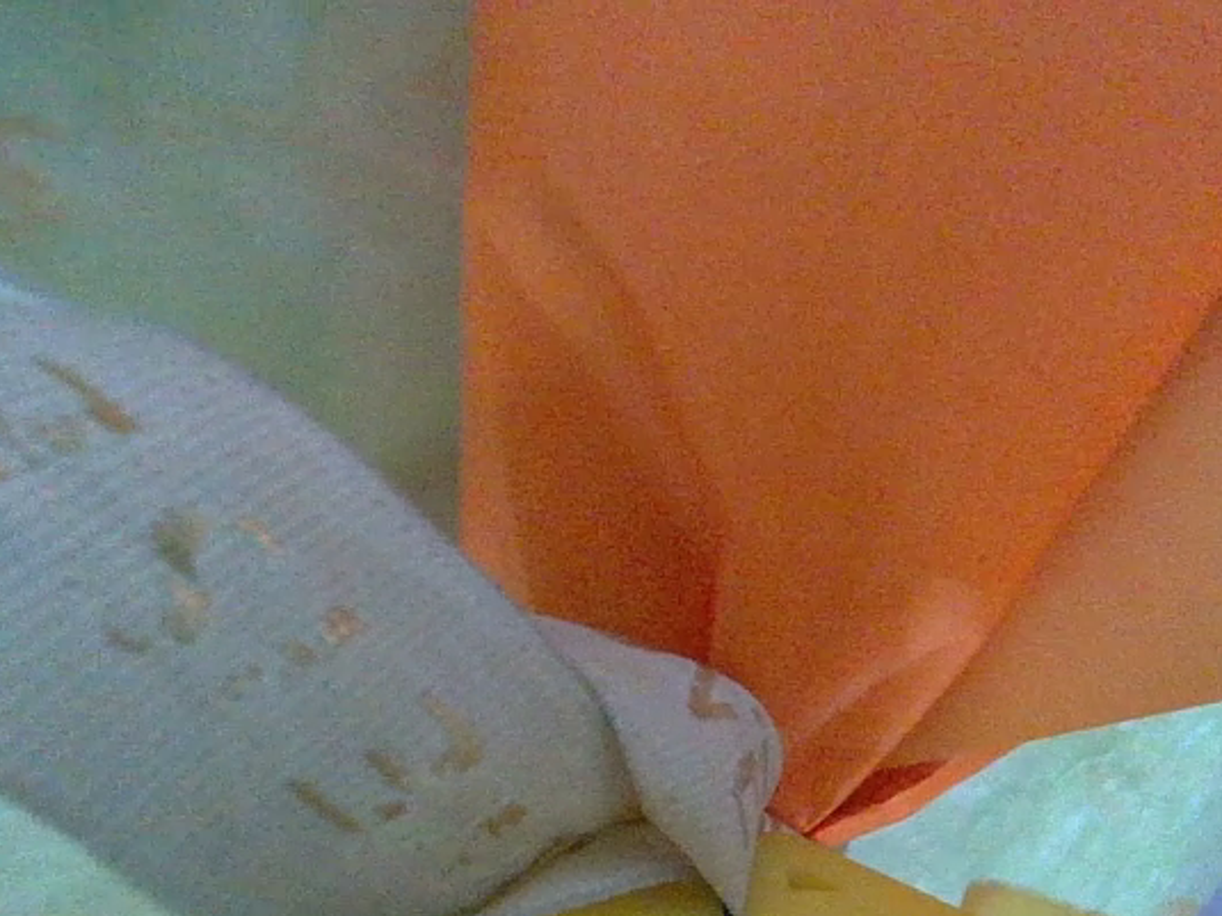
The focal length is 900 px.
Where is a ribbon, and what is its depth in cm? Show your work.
Position in the image: (293, 711)
Endpoints: (167, 907), (417, 511)
Apparent size = sqrt((417 - 167)^2 + (907 - 511)^2) = 468 px
Real size: about 2.7 cm
Depth = focal length * real size / apparent size = 900 * 2.7 / 468 = 5.2 cm
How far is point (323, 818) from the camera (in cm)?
5.5
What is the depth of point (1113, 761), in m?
0.291
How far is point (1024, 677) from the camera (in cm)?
8.5
